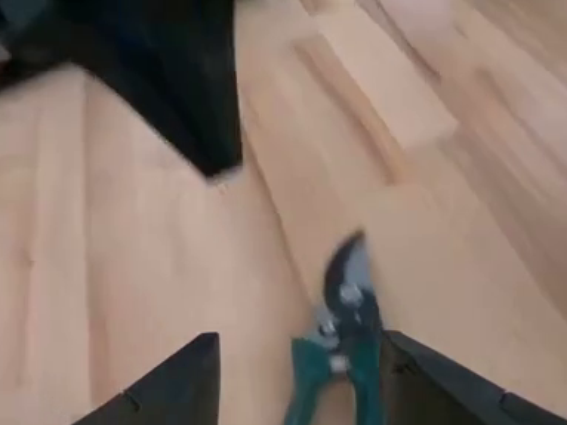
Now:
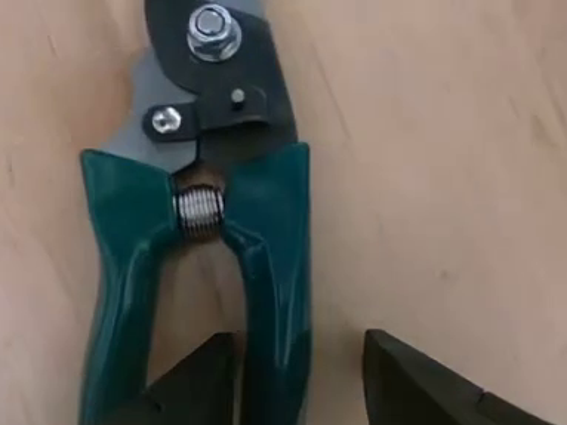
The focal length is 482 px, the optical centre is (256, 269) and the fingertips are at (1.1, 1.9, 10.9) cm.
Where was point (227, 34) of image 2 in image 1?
[357, 298]
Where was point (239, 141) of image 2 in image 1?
[357, 335]
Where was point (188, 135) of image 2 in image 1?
[336, 334]
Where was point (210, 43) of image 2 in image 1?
[350, 301]
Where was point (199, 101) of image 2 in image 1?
[341, 321]
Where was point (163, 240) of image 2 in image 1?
[321, 379]
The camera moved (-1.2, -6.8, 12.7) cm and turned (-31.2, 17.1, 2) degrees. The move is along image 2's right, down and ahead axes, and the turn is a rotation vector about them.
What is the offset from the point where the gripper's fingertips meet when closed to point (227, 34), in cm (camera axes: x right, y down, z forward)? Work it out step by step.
Same point in image 1: (357, 298)
Lens distortion: small, but the point shifts too little to triangulate reliably
Estimated depth ≈ 10.2 cm
Right of the camera = (x - centre x) * depth / focal length = (227 - 256) * 10.2 / 482 = -0.6 cm
Down from the camera = (y - centre y) * depth / focal length = (34 - 269) * 10.2 / 482 = -5.0 cm
From the fingertips = (right, down, depth) - fingertips = (-0.6, -5.0, 10.2) - (1.1, 1.9, 10.9) = (-1.7, -6.9, -0.7) cm
Would the fingertips close on that exact spot? no
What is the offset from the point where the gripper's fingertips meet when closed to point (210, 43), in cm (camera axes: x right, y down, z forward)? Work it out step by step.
Same point in image 1: (350, 301)
Lens distortion: too large to triangulate
Estimated depth ≈ 10.3 cm
Right of the camera = (x - centre x) * depth / focal length = (210 - 256) * 10.3 / 482 = -1.0 cm
Down from the camera = (y - centre y) * depth / focal length = (43 - 269) * 10.3 / 482 = -4.8 cm
From the fingertips = (right, down, depth) - fingertips = (-1.0, -4.8, 10.3) - (1.1, 1.9, 10.9) = (-2.1, -6.7, -0.6) cm
Would the fingertips close on that exact spot? no
